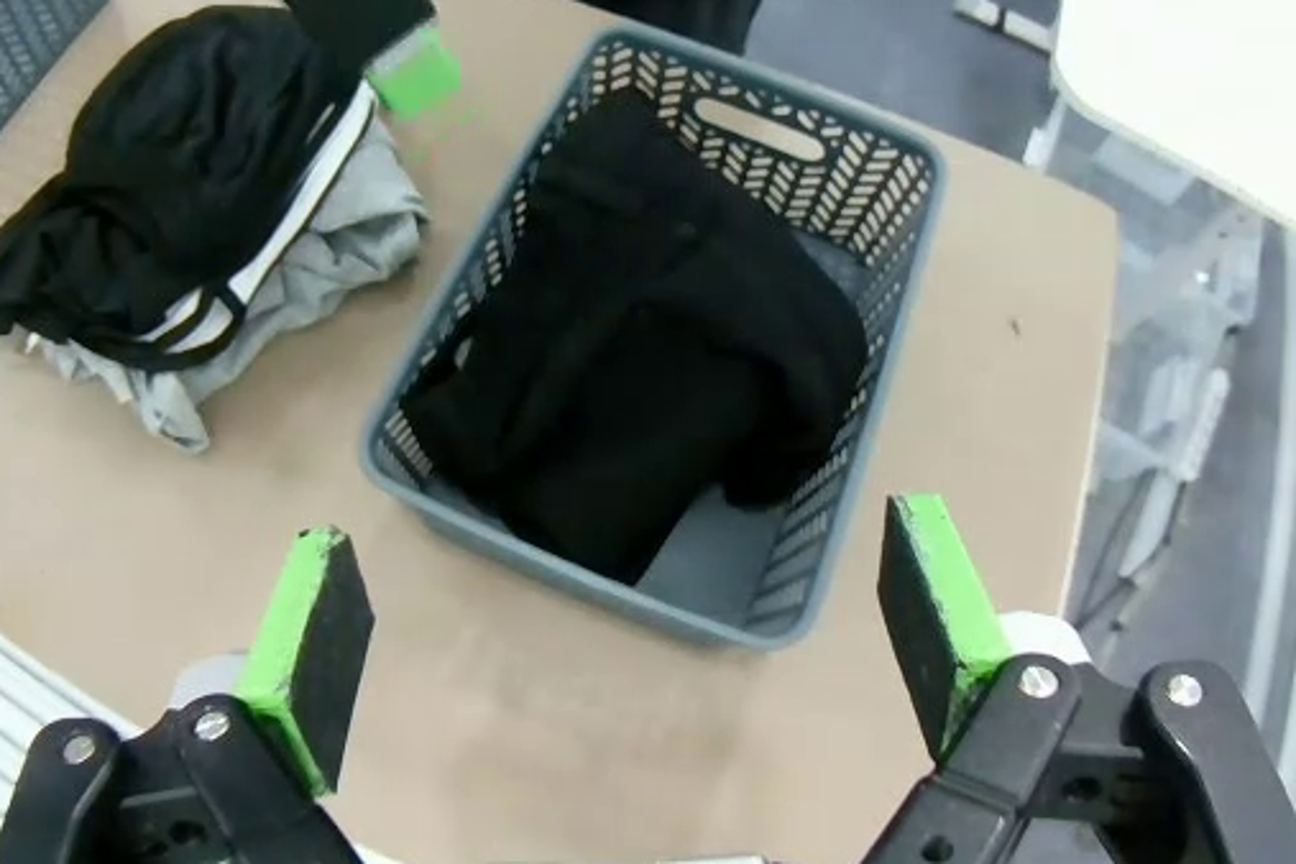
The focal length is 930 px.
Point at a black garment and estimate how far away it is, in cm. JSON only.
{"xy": [660, 351], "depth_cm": 43.2}
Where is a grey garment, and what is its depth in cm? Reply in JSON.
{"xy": [361, 236], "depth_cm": 55.6}
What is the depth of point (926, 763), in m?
0.480
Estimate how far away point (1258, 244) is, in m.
1.775
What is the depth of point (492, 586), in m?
0.502
